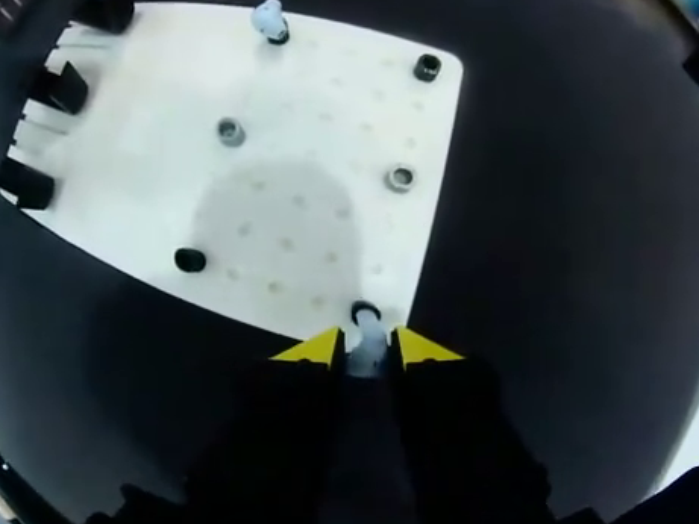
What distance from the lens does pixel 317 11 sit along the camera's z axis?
0.457ft

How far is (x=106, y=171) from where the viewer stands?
13.3cm

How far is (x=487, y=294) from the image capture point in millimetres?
145

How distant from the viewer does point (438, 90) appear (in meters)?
0.14

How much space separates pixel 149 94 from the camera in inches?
5.19

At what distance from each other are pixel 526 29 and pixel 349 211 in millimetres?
170

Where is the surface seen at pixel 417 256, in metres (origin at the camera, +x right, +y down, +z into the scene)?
(0.030, -0.002, 0.139)

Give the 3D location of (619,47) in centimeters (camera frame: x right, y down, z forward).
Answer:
(21.7, -16.5, 14.4)

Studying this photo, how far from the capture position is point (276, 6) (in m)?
0.10

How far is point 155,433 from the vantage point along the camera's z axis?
0.14 m

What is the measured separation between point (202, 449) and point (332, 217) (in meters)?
0.14

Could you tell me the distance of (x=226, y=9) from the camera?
132 millimetres

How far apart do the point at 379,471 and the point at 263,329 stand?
9.8 cm

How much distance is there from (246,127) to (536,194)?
0.489ft

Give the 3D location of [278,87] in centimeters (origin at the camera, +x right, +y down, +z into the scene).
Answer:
(-3.6, -8.2, 13.4)

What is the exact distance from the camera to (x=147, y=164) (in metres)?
0.13

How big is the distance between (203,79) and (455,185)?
0.14 meters

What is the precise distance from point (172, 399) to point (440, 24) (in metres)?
0.26
